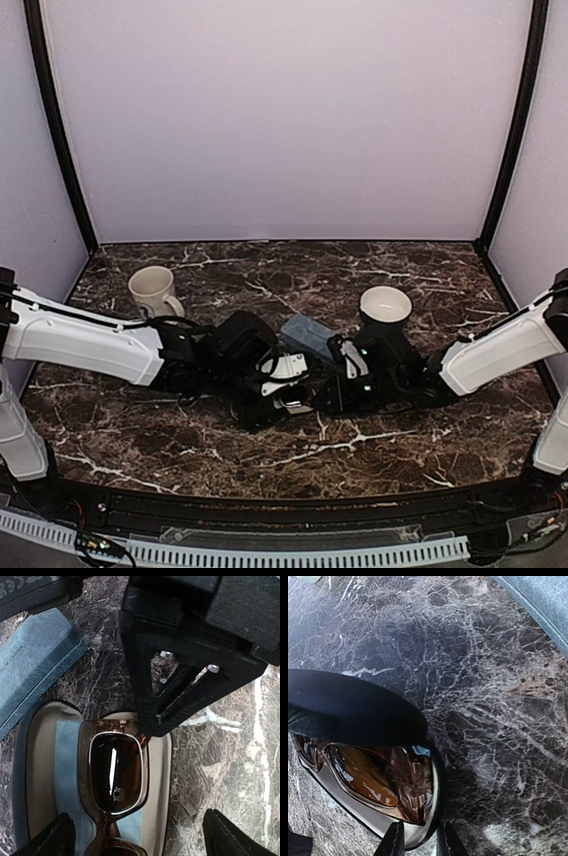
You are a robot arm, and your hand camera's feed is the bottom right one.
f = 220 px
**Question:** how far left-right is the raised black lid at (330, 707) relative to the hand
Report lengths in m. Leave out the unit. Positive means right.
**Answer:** -0.029

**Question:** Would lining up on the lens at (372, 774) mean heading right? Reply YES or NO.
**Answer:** NO

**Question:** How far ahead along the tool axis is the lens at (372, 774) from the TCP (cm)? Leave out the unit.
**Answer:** 2.3

